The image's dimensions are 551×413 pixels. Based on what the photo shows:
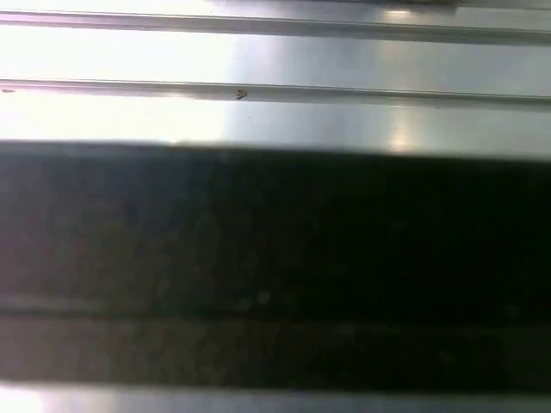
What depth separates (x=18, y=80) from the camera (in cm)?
19.2

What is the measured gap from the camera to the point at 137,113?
0.194 m

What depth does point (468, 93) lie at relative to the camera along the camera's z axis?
194 mm

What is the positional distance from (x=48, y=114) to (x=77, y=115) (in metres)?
0.017

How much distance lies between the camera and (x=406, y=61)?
7.67 inches

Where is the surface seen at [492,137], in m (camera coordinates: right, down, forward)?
(0.126, -0.042, 0.194)

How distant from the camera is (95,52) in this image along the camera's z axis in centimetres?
19.4

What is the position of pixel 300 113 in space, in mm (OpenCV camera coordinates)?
(15, -56, 196)

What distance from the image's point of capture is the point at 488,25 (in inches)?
7.71

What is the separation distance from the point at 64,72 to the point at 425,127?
0.686 ft

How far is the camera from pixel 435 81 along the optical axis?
0.194 m

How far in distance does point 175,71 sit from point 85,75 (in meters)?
0.051

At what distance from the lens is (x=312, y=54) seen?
0.195 metres

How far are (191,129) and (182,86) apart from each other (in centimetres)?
2.5

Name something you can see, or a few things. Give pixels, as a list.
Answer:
- dark band (275,259)
